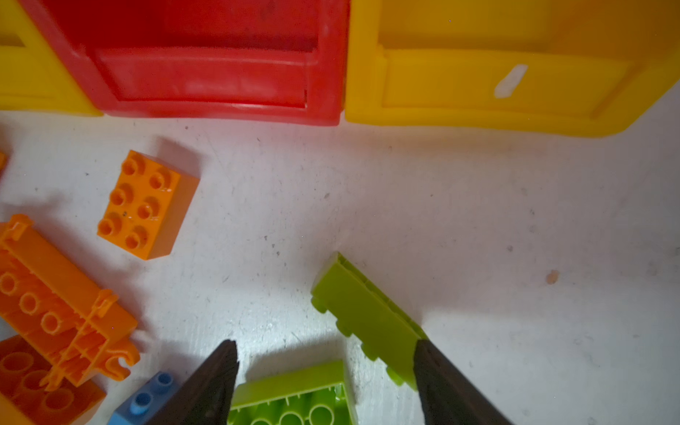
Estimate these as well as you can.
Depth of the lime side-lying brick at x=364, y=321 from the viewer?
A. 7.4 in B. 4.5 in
B
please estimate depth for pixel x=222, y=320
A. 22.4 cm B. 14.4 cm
B
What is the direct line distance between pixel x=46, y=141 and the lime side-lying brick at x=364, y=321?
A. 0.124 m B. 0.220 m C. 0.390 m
B
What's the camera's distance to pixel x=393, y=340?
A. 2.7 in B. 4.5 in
B
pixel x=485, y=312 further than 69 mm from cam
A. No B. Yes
B
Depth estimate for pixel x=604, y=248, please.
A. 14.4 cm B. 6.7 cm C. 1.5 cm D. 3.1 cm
A
